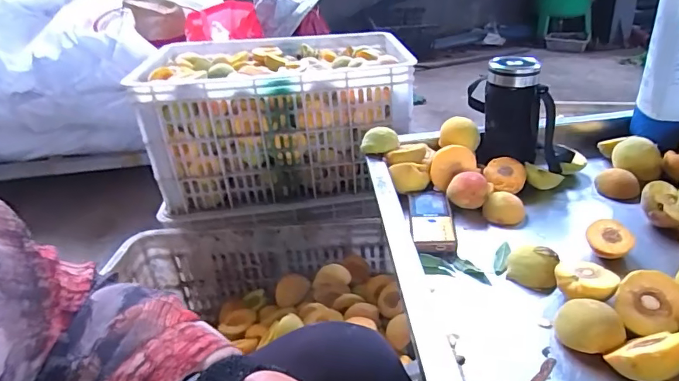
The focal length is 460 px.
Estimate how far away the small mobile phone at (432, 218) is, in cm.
60.9
